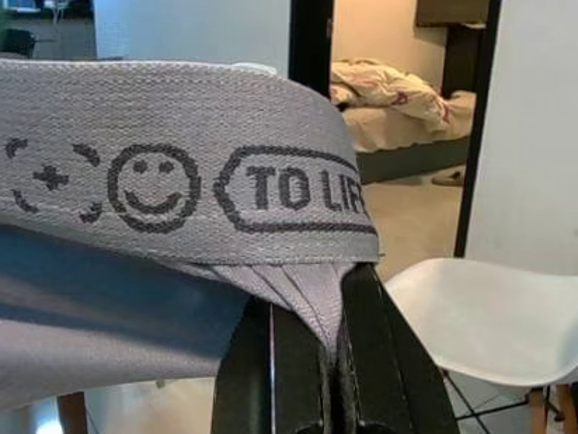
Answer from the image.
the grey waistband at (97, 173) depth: 4 inches
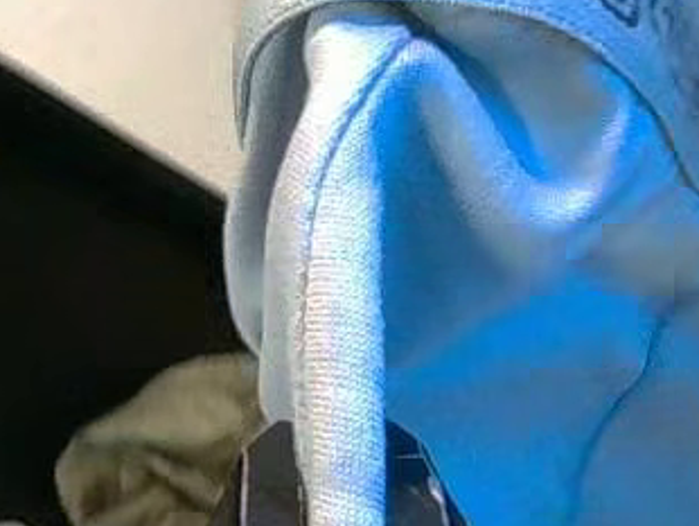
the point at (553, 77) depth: 5 inches
